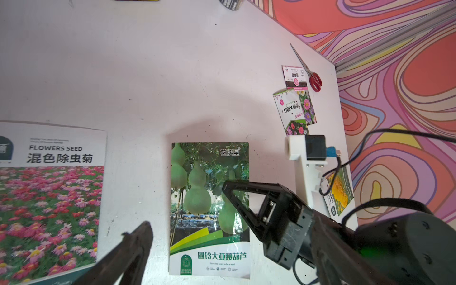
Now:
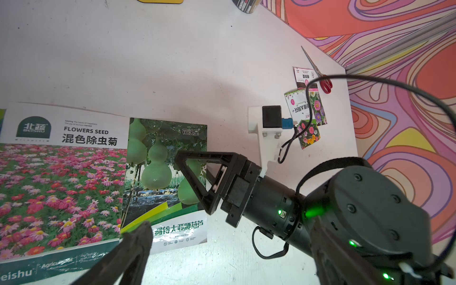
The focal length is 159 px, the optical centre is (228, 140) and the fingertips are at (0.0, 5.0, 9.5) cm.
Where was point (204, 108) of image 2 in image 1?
[188, 114]
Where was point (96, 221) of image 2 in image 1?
[69, 247]
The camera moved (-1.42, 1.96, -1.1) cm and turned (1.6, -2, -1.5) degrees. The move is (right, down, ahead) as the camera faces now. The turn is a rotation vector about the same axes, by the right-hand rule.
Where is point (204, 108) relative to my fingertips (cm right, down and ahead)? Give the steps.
Same point in image 1: (188, 114)
Lens distortion: small, but non-square pixels can throw off triangulation
Estimated depth ≈ 29.0 cm
Right of the camera ≈ -4.4 cm
Down from the camera ≈ -5.3 cm
From the fingertips = (right, down, depth) - fingertips = (-4.4, -5.3, 29.0) - (0.0, 5.0, 9.5) = (-4.4, -10.3, 19.5) cm
Would closing now pinch that exact spot? no
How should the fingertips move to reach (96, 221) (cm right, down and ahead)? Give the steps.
Same point in image 1: (69, 247)
Lens distortion: small, but non-square pixels can throw off triangulation
Estimated depth ≈ 18.8 cm
Right of the camera ≈ -15.6 cm
Down from the camera ≈ 9.1 cm
From the fingertips = (right, down, depth) - fingertips = (-15.6, 9.1, 18.8) - (0.0, 5.0, 9.5) = (-15.6, 4.1, 9.3) cm
Would closing now pinch that exact spot? no
